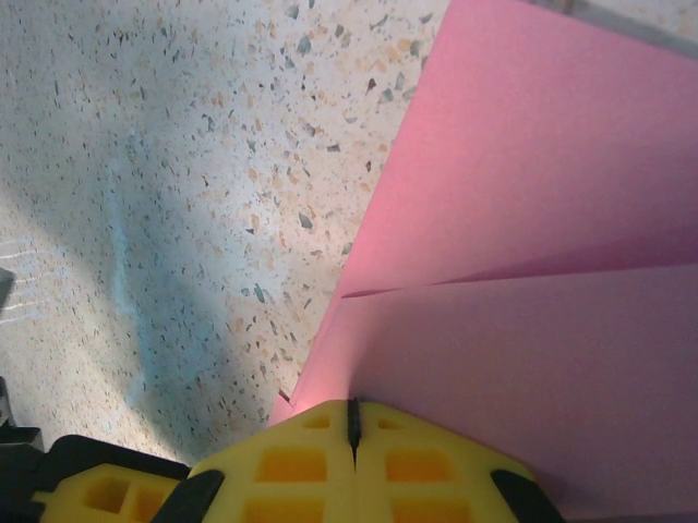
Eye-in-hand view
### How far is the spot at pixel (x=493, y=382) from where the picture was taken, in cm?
About 7.1 cm from the camera.

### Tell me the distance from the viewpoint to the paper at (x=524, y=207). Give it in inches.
2.5 in, roughly.

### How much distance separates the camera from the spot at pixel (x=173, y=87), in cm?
Its depth is about 11.6 cm.

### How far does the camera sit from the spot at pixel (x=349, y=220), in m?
The camera is 0.085 m from the spot at pixel (x=349, y=220).

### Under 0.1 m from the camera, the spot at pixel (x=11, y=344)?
no

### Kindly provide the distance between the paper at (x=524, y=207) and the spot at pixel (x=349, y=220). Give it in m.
My estimate is 0.034 m.

